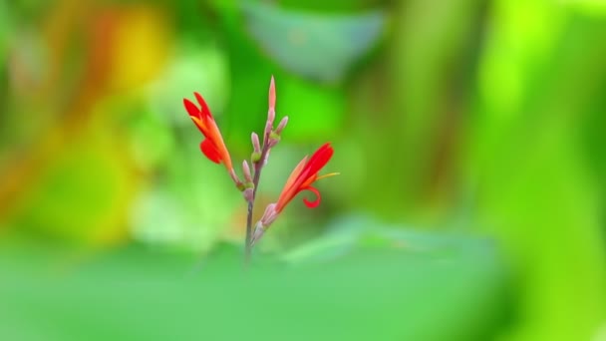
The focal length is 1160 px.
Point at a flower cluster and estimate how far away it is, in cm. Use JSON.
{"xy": [259, 161], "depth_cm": 67.5}
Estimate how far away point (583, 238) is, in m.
1.012
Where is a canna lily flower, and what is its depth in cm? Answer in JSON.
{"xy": [298, 186], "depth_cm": 68.6}
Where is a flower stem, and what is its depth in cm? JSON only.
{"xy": [251, 202], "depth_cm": 67.3}
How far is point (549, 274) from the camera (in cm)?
97.8
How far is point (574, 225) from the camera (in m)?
1.019
